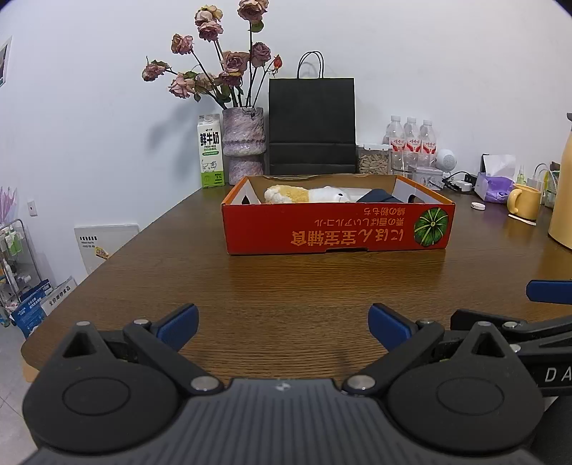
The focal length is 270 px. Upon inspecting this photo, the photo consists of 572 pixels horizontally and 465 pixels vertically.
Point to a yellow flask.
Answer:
(561, 186)

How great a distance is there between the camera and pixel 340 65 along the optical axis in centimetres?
73.6

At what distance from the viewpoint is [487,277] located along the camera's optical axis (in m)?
0.277

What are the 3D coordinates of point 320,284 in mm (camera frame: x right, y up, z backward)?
(41, -50, -293)

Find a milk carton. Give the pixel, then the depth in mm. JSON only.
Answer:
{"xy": [211, 150], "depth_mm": 779}

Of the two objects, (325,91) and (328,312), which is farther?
(325,91)

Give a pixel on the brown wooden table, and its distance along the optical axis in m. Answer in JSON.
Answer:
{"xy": [286, 285], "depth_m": 0.293}

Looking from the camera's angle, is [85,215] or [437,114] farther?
[85,215]

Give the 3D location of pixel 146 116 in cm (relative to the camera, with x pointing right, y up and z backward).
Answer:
(-51.8, 46.4, -82.9)

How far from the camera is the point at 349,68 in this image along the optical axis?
2.418 feet

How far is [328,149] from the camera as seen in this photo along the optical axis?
0.744 metres

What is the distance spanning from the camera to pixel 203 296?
0.911 ft

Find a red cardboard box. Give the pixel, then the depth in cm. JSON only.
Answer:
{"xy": [335, 232], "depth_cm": 34.3}

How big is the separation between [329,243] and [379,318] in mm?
228

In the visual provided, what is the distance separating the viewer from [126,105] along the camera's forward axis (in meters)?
0.811

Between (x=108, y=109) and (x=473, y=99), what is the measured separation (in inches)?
56.47

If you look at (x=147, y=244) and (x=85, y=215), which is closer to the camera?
(x=147, y=244)

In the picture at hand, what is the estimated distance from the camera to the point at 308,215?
333mm

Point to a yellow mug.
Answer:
[526, 201]

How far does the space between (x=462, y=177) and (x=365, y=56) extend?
22.18 inches

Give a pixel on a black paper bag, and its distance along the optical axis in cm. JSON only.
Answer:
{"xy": [311, 125], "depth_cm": 72.6}

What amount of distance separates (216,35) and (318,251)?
60.2 centimetres

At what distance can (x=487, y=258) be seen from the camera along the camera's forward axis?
32.1cm
